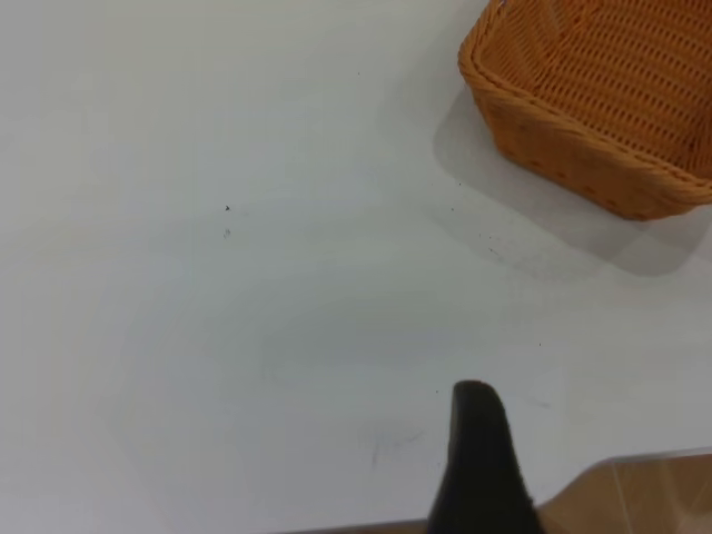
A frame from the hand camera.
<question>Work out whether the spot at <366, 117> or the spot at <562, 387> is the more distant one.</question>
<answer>spot at <366, 117></answer>
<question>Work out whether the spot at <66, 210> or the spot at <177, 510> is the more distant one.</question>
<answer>spot at <66, 210></answer>
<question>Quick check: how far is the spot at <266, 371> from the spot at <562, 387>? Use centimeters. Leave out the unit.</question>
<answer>19.5</answer>
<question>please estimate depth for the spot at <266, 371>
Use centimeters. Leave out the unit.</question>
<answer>45.7</answer>
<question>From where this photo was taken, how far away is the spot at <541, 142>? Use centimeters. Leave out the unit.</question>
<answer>45.3</answer>
